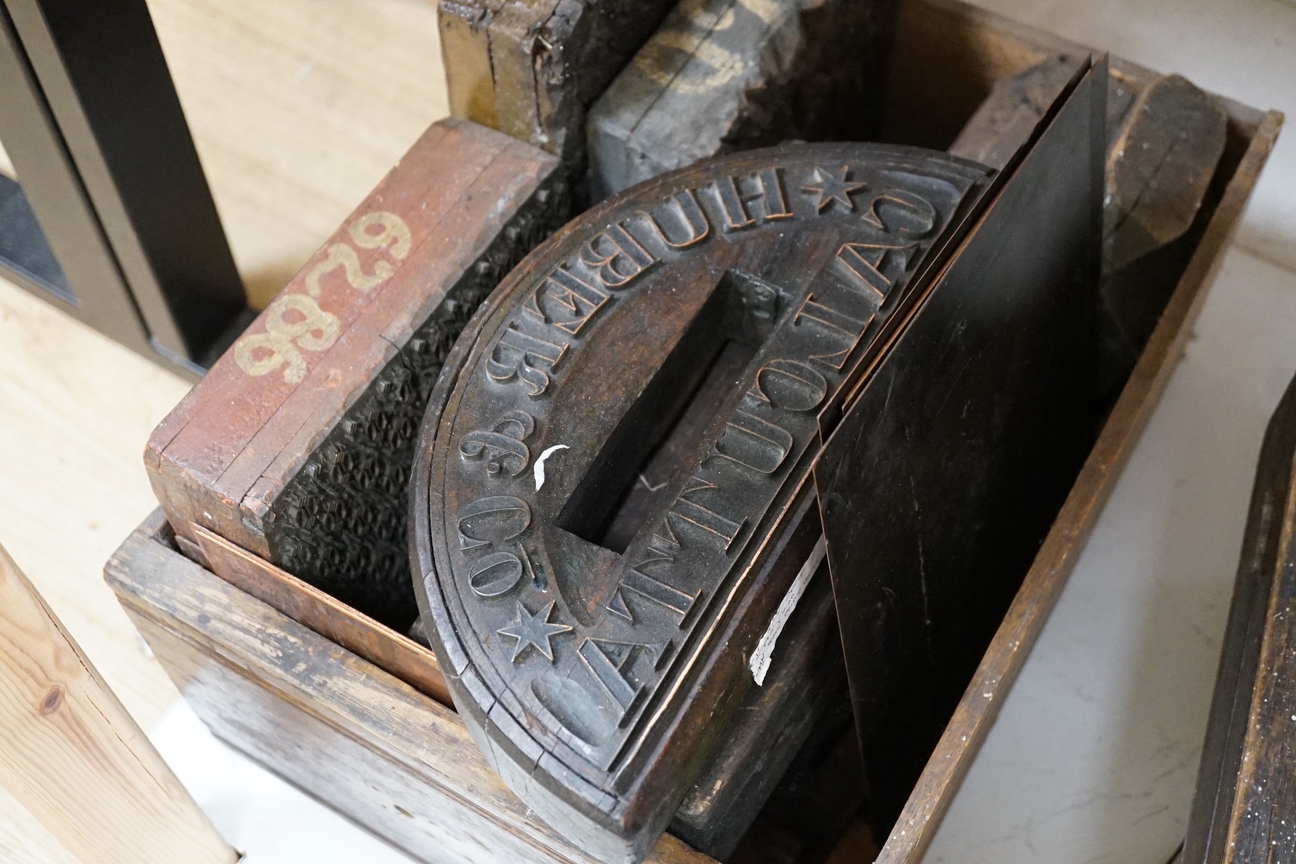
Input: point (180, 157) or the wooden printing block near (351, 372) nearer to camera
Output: the wooden printing block near (351, 372)
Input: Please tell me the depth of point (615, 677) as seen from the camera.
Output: 70.9 centimetres
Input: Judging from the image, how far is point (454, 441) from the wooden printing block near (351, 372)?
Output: 6.8 centimetres
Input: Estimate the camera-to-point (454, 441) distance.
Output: 76.5 centimetres
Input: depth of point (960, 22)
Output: 97.1 centimetres
